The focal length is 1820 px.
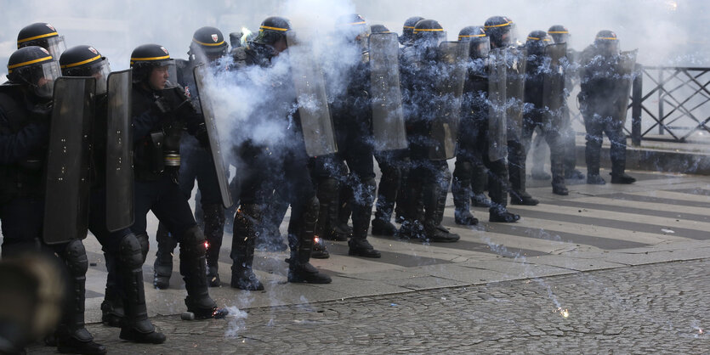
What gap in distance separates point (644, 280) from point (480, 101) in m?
4.13

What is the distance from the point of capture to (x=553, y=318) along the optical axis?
31.3 ft

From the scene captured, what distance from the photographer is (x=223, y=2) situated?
63.2ft

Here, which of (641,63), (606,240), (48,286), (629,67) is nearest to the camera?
(48,286)

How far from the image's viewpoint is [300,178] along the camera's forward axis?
11.2m

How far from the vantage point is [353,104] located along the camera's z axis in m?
12.6

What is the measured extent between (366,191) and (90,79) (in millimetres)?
5383

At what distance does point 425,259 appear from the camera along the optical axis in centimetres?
1305

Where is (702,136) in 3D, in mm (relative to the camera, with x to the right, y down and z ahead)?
(4672, -554, 24391)

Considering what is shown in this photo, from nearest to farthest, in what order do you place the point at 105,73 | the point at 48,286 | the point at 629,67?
the point at 48,286
the point at 105,73
the point at 629,67

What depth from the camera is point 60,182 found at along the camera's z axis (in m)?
8.08

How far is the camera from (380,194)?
1480 centimetres

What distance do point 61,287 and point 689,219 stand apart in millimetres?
9280

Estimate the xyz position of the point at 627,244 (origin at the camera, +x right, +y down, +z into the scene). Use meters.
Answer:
(2.13, 0.52, 14.18)

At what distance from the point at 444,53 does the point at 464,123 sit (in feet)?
4.75

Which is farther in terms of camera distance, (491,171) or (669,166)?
(669,166)

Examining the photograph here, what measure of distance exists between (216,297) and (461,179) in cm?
567

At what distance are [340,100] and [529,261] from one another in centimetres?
177

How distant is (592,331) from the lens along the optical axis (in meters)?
9.00

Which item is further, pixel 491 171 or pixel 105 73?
pixel 491 171

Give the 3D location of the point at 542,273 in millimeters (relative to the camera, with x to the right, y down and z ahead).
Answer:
(1228, 633, 11914)

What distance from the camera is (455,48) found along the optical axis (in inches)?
558

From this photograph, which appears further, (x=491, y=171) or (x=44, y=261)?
(x=491, y=171)
